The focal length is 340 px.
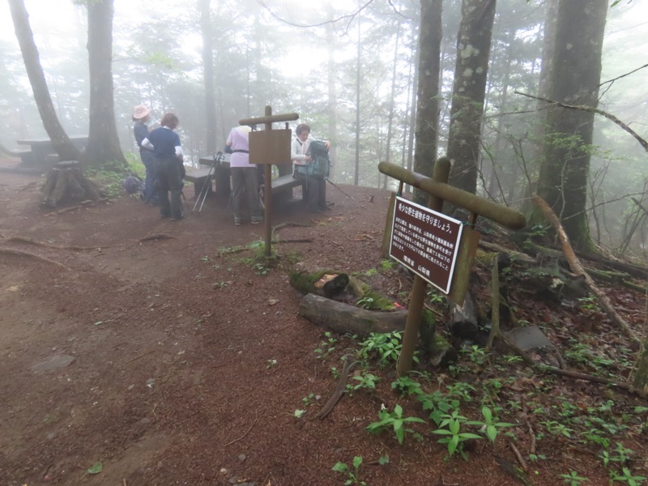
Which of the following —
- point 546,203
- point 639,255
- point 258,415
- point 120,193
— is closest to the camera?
point 258,415

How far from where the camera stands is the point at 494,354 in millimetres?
3549

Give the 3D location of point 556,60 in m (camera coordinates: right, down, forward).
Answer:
(4.16, -3.26, 6.14)

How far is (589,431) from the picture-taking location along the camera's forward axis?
2.55 m

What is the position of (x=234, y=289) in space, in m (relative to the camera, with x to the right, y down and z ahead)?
(-1.33, 0.69, 5.12)

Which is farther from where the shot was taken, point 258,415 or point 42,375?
point 42,375

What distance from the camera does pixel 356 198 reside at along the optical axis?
1182 centimetres

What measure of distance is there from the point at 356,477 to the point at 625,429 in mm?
2088

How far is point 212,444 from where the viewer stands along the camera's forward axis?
2.62 m

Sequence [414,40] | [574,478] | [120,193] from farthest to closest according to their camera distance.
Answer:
[414,40] → [120,193] → [574,478]

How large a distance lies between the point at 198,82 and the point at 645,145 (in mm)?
27957

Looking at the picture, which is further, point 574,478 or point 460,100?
point 460,100

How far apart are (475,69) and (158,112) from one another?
2850cm

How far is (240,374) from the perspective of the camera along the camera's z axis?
134 inches

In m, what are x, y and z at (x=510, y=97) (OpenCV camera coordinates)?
(8.17, -6.36, 15.07)

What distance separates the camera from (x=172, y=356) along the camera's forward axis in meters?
3.76

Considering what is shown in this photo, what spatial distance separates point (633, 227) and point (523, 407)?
565 cm

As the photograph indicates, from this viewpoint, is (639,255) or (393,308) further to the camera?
(639,255)

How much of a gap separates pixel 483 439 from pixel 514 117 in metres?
13.4

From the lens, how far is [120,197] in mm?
10148

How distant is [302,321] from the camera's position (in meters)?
4.11

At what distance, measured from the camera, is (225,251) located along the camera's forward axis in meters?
6.42

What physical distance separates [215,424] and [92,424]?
1.06 m
